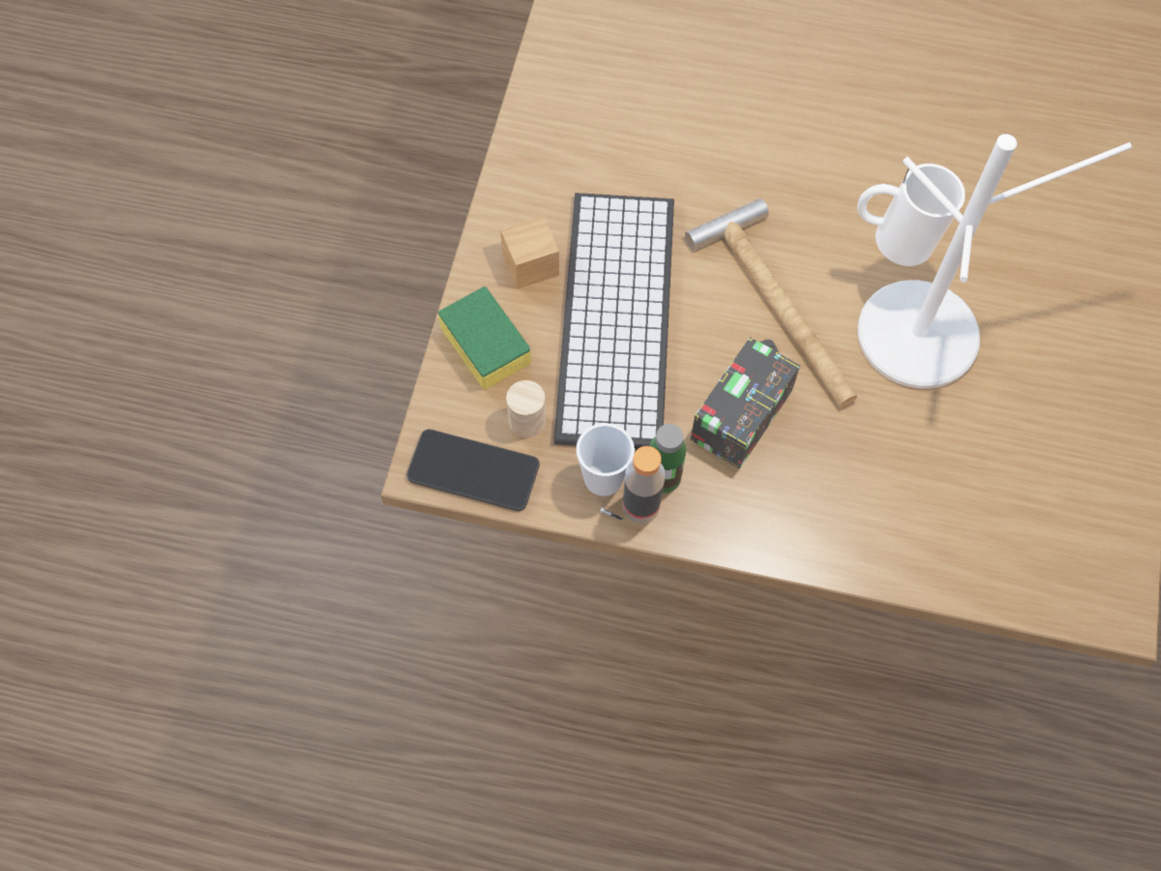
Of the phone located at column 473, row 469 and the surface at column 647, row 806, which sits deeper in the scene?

The surface at column 647, row 806

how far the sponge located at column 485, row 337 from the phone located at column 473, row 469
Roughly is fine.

Roughly 17 cm

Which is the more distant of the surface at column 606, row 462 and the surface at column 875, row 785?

The surface at column 875, row 785

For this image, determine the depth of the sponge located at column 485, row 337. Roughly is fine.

Roughly 169 cm

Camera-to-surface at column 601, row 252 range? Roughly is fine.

Roughly 177 cm

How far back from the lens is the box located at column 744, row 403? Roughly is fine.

Roughly 162 cm

